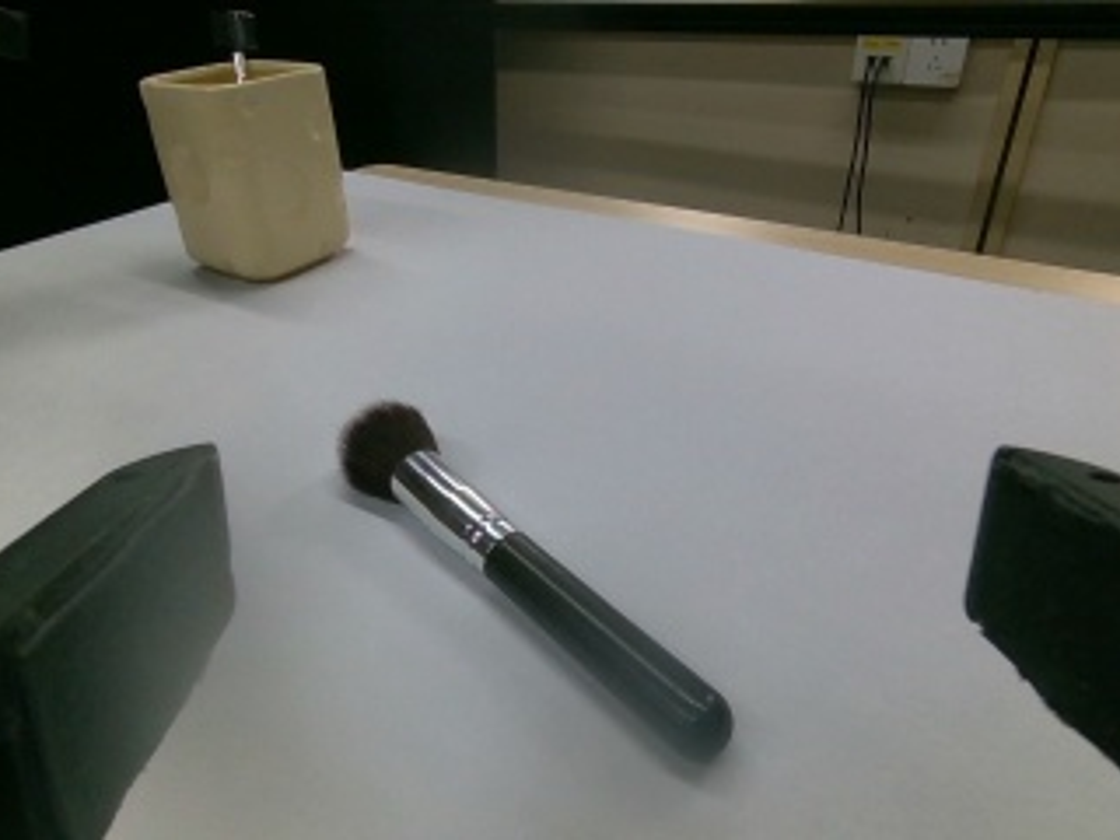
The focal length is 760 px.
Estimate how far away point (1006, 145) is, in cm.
126.6
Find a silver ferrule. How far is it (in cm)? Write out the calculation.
Pixel: (460, 516)
Edge pixels: (432, 526), (468, 484)
Size in the image = √((468 − 432)² + (526 − 484)²) = 55 px
Physical size ≈ 1.7 cm
Depth = focal length × physical size / size in the image = 760 × 1.7 / 55 = 23.5 cm
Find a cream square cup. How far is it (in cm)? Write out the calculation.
Pixel: (243, 134)
Edge pixels: (165, 186), (337, 155)
Size in the image = √((337 − 165)² + (186 − 155)²) = 175 px
Physical size ≈ 9.9 cm
Depth = focal length × physical size / size in the image = 760 × 9.9 / 175 = 43.0 cm
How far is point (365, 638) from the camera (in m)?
0.211
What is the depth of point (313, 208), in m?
0.442
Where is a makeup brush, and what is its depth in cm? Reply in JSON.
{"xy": [397, 470], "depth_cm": 24.9}
